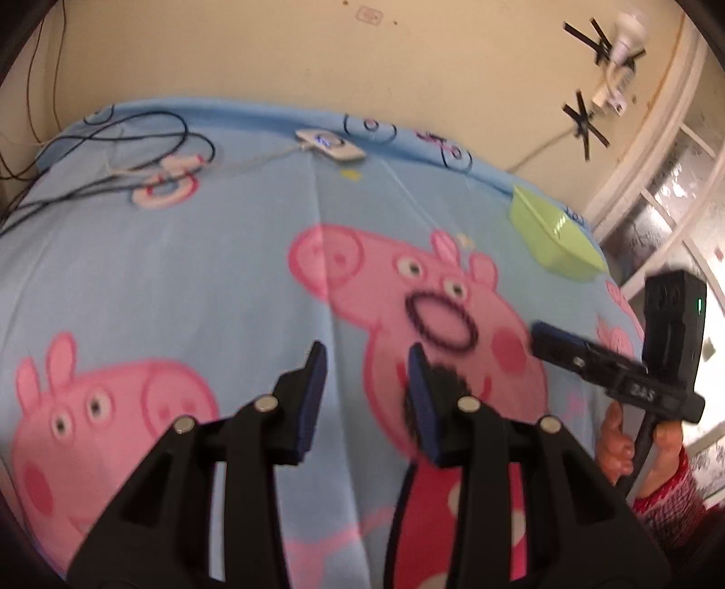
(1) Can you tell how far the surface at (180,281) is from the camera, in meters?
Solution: 0.156
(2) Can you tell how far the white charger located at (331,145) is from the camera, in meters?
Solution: 0.332
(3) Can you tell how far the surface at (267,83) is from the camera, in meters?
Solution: 0.302
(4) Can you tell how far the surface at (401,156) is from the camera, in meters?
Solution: 0.397
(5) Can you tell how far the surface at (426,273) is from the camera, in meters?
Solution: 0.243
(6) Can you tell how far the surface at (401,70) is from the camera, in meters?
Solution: 0.322
